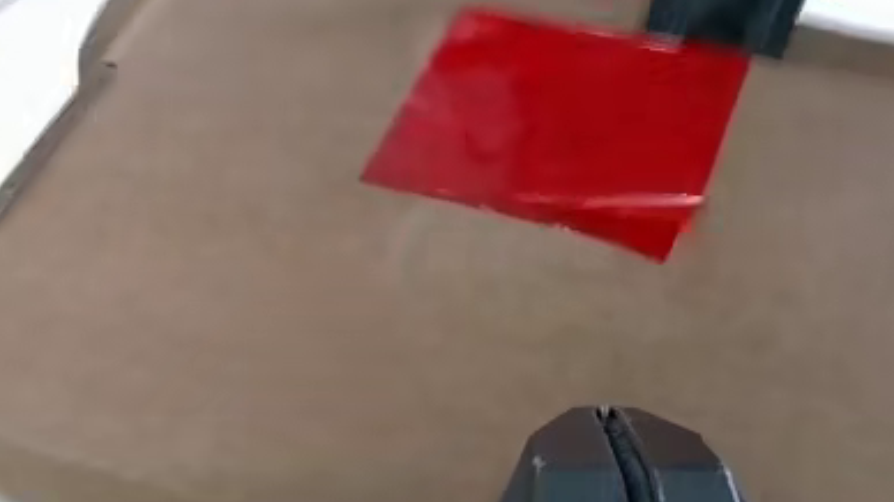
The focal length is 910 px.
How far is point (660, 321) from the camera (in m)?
0.112
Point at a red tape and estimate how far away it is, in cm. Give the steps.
Position in the image: (577, 127)
Edges: (418, 81), (714, 160)
Span in pixels = √((714 - 418)² + (160 - 81)²) = 306 px
Physical span ≈ 4.5 cm
Distance from the camera = focal length · physical span / span in pixels = 910 · 4.5 / 306 = 13.4 cm
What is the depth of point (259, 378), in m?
0.108
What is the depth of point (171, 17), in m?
0.145
